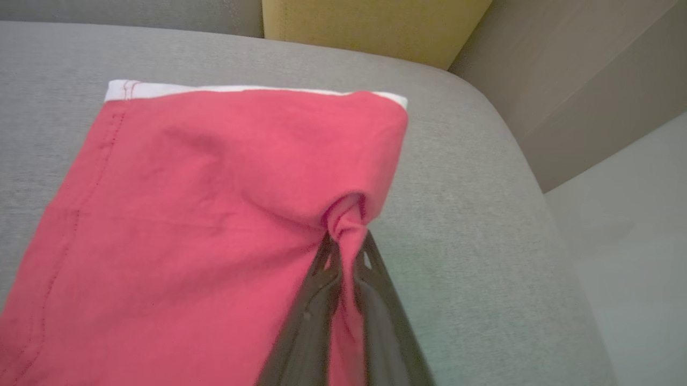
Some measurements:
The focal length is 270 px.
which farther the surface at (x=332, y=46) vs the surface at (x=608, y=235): surface at (x=608, y=235)
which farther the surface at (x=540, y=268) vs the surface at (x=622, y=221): surface at (x=622, y=221)
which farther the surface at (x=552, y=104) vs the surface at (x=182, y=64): surface at (x=552, y=104)
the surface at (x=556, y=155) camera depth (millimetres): 396
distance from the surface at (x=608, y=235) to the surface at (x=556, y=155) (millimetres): 193
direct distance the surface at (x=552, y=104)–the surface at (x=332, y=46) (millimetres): 290
